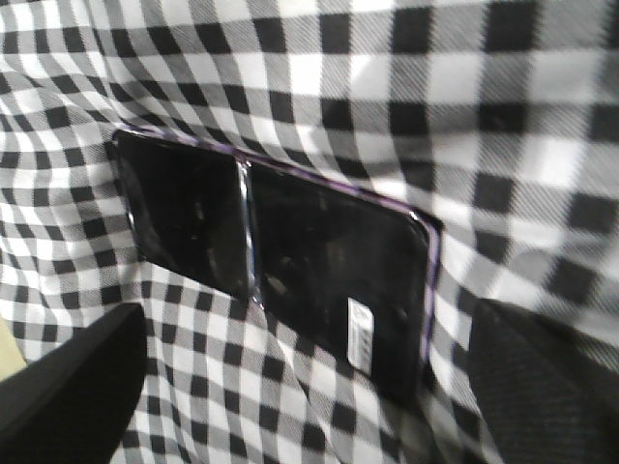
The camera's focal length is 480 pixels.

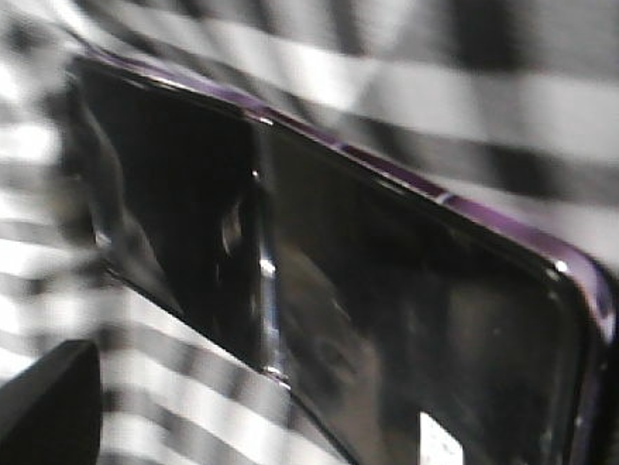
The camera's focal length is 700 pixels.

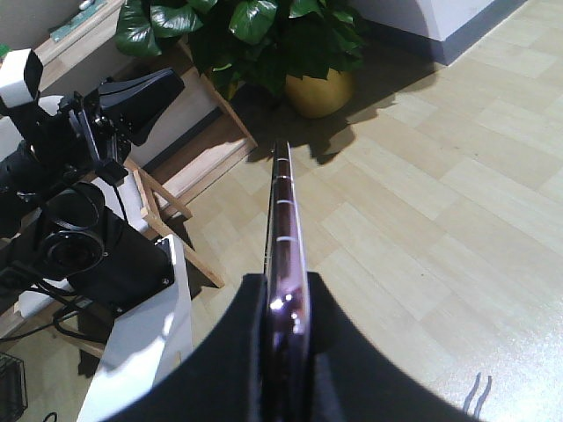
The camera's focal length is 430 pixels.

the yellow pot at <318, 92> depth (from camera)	1.757 m
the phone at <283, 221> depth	0.127 m
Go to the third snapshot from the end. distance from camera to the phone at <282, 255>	0.188 m
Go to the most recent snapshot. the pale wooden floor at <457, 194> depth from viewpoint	1.344 m
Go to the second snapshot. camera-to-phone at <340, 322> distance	0.125 m
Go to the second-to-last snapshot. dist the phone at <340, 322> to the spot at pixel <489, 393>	0.030 m
